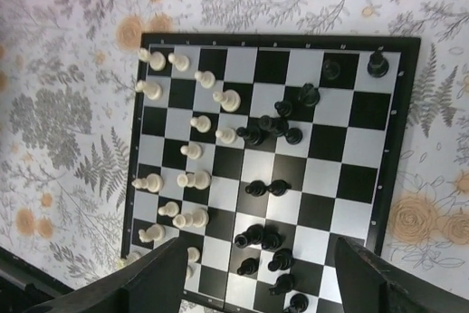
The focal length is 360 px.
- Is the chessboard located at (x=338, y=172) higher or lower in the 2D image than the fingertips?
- Higher.
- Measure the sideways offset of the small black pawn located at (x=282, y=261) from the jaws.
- 2.0 centimetres right.
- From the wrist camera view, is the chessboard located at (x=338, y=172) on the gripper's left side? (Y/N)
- N.
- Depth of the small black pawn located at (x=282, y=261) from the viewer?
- 33.1 centimetres.
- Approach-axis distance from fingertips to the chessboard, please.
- 14.2 centimetres.
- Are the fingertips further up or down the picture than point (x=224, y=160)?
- Down.
